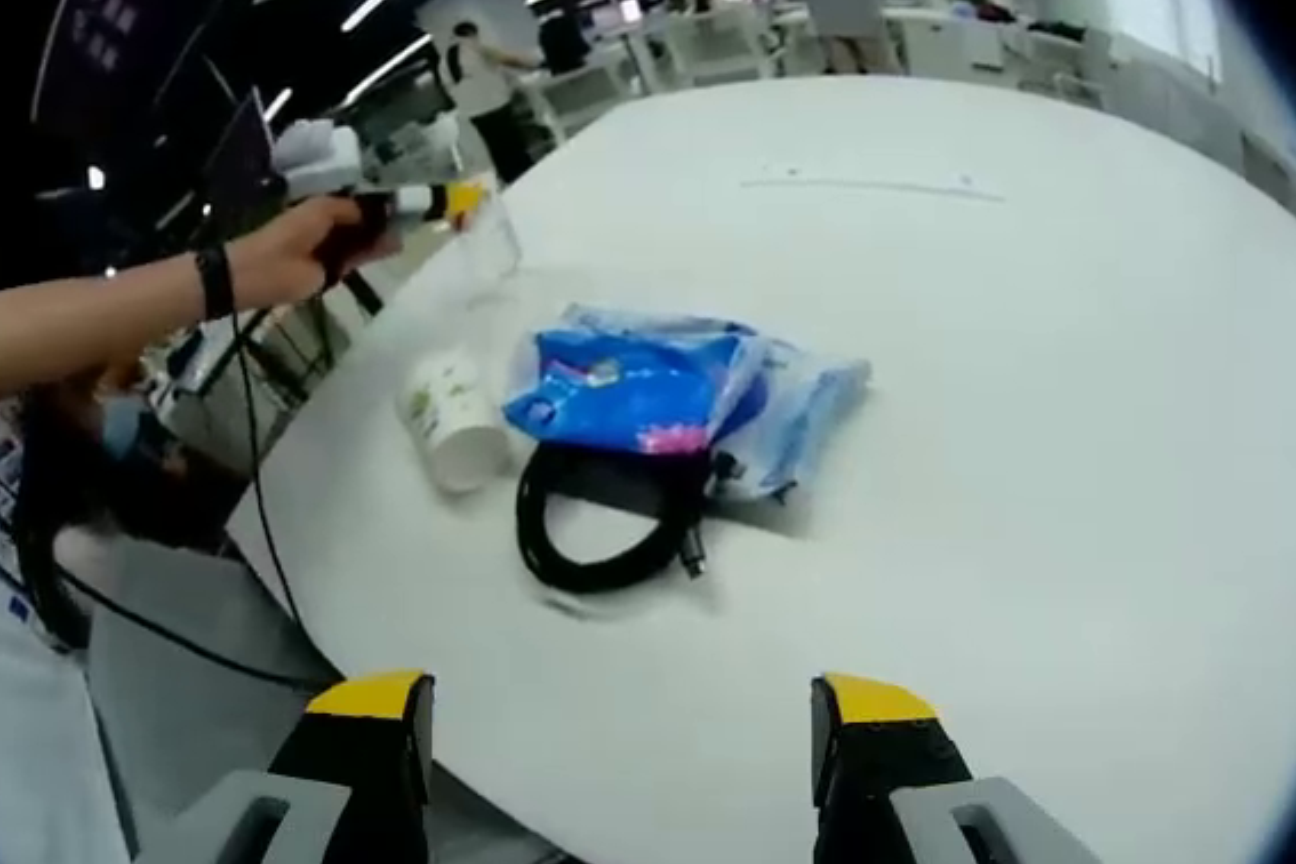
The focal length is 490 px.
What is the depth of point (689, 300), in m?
0.36
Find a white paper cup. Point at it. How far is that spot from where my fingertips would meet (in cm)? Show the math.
Where the fingertips would meet: at (648, 649), depth ≈ 12.8 cm
White paper cup: at (458, 430), depth ≈ 28.4 cm
Forward = object depth − fingertip depth = 28.4 − 12.8 = 15.6 cm
Right of the fingertips ≈ -10.2 cm
Down from the fingertips ≈ -6.8 cm
Distance = √(forward² + right² + down²) = √(15.6² + (-10.2)² + (-6.8)²) = 19.8 cm
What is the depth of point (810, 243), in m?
0.36
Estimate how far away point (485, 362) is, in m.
0.42
